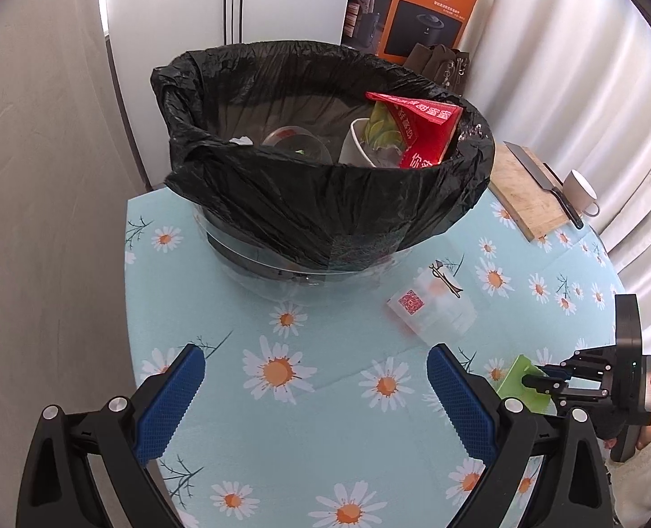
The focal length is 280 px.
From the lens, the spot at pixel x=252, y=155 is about 11.1 cm away.
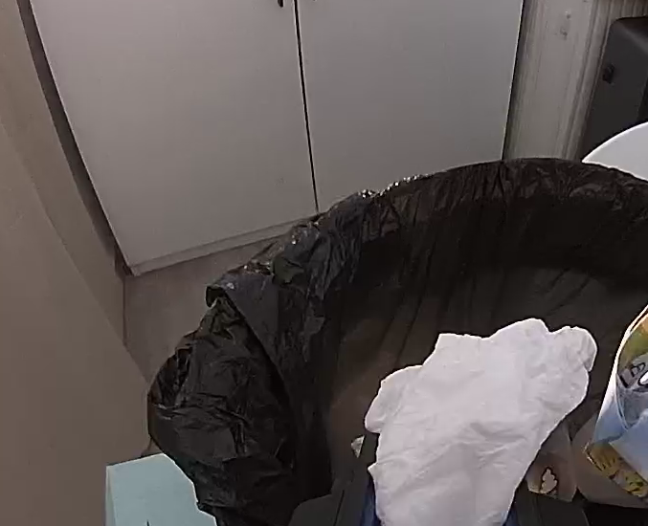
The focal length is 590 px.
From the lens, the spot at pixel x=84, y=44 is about 102.9 cm away.
